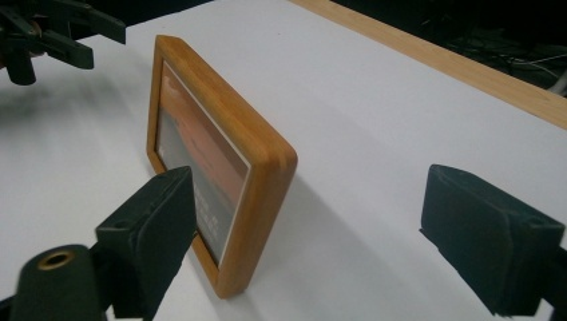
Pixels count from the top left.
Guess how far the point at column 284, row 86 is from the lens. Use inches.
14.6 inches from the camera.
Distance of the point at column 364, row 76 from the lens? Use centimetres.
Around 37.7 centimetres.
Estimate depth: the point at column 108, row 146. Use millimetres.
Maybe 311 millimetres.
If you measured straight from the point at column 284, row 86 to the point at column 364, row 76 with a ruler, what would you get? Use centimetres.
It comes to 10.5 centimetres.
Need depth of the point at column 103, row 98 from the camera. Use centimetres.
I'd say 36.9 centimetres.
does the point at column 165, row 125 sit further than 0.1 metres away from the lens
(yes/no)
Yes
